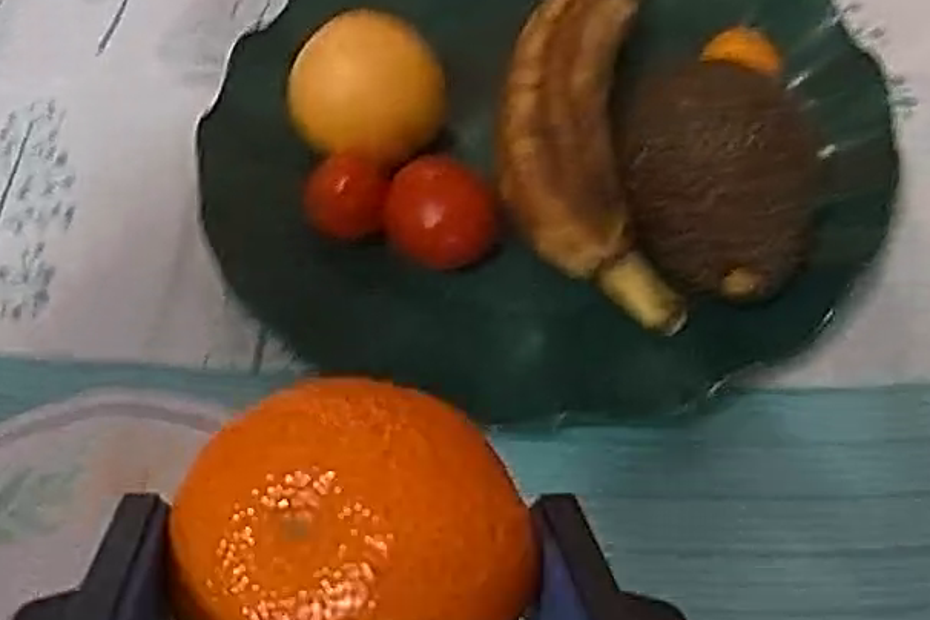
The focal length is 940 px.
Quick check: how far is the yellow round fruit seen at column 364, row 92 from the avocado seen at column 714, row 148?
11.4cm.

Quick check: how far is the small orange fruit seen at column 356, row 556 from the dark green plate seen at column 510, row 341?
18.4cm.

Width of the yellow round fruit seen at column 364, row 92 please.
5.3cm.

